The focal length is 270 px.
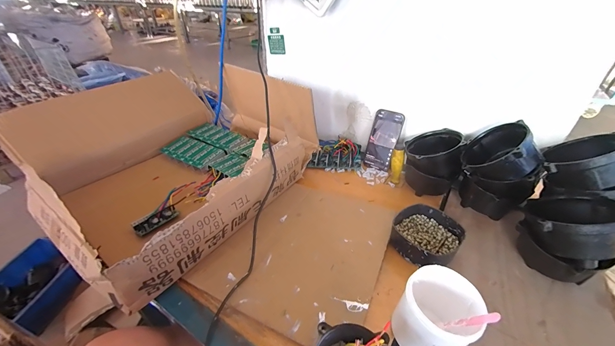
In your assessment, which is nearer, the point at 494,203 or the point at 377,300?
the point at 377,300

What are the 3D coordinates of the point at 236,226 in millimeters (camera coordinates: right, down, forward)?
(-149, 113, 557)

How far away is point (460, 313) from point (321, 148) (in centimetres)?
54.0

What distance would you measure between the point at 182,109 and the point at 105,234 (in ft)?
1.371

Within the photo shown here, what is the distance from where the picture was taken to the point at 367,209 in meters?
0.627

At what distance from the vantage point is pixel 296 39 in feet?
2.612

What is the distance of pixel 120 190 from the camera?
0.623m

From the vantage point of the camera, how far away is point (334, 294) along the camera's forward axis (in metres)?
0.447

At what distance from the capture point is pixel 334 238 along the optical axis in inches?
21.32

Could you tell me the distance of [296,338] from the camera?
1.297 feet

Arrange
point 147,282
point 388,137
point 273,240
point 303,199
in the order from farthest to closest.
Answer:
point 388,137 → point 303,199 → point 273,240 → point 147,282

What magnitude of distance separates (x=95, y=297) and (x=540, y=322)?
1.630m

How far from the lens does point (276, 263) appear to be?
503 millimetres

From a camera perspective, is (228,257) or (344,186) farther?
(344,186)

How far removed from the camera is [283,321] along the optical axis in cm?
41.6

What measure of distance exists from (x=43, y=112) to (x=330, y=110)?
2.366 ft

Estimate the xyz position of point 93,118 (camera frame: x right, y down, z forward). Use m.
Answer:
(-0.556, -0.142, 0.689)

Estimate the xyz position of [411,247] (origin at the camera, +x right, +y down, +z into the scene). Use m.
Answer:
(0.192, 0.138, 0.489)

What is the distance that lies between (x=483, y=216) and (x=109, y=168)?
0.897 m

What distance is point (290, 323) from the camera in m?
0.412

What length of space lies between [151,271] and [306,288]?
0.816ft

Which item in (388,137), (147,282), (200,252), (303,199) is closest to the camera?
(147,282)

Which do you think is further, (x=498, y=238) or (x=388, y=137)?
(x=388, y=137)
